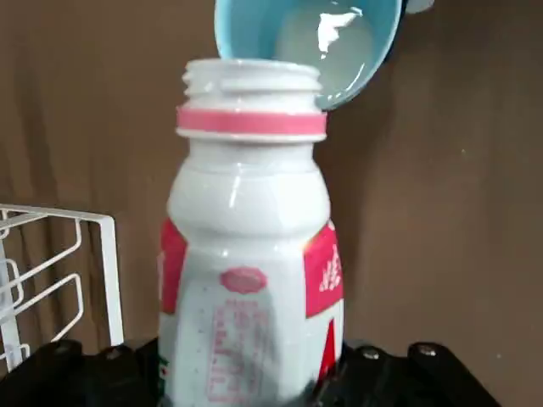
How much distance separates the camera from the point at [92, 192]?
Roughly 0.275 meters.
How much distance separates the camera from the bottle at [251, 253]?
Roughly 0.076 meters.
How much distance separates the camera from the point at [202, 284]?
Roughly 0.077 meters.
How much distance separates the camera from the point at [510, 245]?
Roughly 0.208 meters.
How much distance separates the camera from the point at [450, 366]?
Roughly 0.094 meters.
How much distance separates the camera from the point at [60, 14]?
Roughly 0.245 meters.
